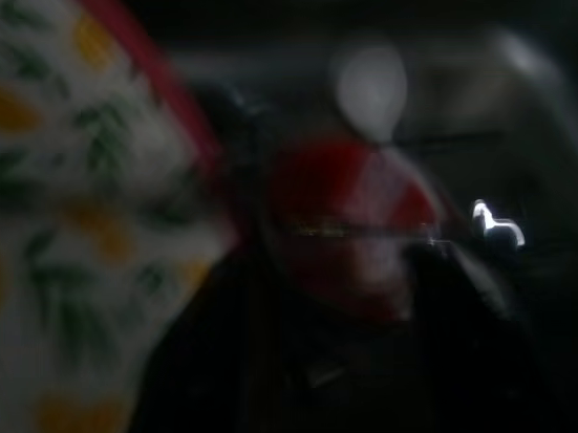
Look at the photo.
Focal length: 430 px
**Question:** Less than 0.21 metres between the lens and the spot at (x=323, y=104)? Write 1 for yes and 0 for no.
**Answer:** 0

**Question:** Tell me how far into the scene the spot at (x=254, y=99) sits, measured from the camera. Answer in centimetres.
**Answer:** Approximately 32.2 centimetres.

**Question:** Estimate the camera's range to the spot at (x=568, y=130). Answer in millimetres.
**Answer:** Approximately 394 millimetres.

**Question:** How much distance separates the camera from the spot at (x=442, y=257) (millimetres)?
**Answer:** Approximately 98 millimetres.

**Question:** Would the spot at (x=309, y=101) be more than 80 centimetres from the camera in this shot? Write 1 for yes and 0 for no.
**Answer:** 0

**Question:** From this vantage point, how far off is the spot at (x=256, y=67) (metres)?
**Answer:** Approximately 0.337 metres.

